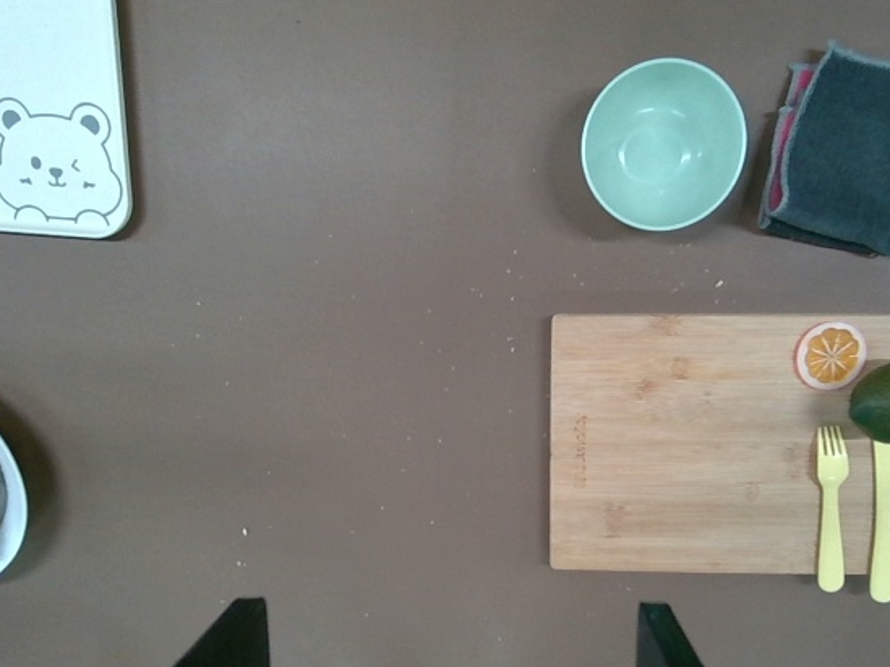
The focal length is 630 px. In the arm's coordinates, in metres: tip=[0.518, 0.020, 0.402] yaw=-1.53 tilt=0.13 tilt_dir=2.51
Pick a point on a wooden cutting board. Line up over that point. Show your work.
Wooden cutting board: at (684, 419)
Going straight down, the gripper lands at: (519, 358)
Error right in the image ≈ 0.144 m
Error up in the image ≈ -0.051 m
Image right, in the arm's axes = (cos(yaw), sin(yaw)) = (cos(-1.53), sin(-1.53)) = (0.041, -0.999)
Image up, in the arm's axes = (-sin(yaw), cos(yaw)) = (0.999, 0.041)
Move = error right × image right + error up × image up = 0.144 × (0.041, -0.999) + (-0.051) × (0.999, 0.041) = (-0.045, -0.146) m
Target = tip + move = (0.518, 0.020) + (-0.045, -0.146) = (0.473, -0.126) m
Length of the move = √((-0.045)² + (-0.146)²) = 0.153 m
Lined up to begin with (within 0.02 m)? 0.153 ≥ 0.02, so no
